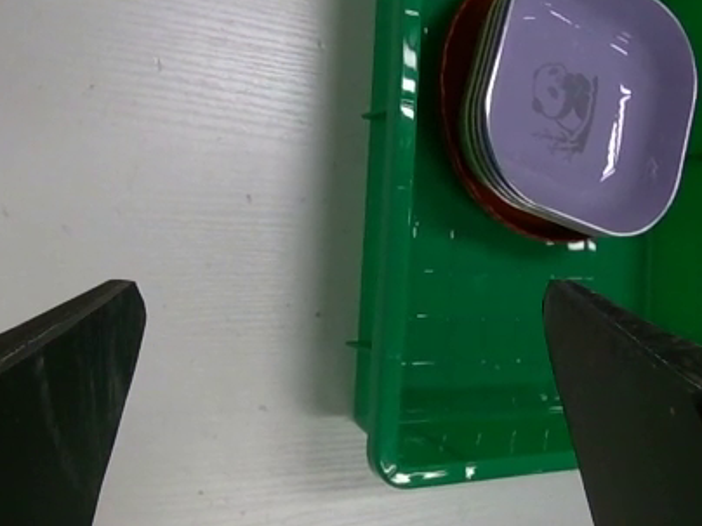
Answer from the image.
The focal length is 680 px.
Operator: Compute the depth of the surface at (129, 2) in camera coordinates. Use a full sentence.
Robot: The distance between the camera and the surface at (129, 2) comes out to 32.6 cm.
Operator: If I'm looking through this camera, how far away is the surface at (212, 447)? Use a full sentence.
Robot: Measured from the camera, the surface at (212, 447) is 35.1 cm away.
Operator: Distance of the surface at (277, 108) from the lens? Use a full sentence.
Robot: From the lens, the surface at (277, 108) is about 35.7 cm away.
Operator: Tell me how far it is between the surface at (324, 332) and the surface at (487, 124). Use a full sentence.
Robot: Taking depth into account, the surface at (324, 332) and the surface at (487, 124) are 14.0 cm apart.
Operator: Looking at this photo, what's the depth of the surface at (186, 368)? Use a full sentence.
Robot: The distance from the camera to the surface at (186, 368) is 34.5 cm.
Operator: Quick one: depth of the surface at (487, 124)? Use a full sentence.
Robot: The surface at (487, 124) lies at roughly 34.0 cm from the camera.
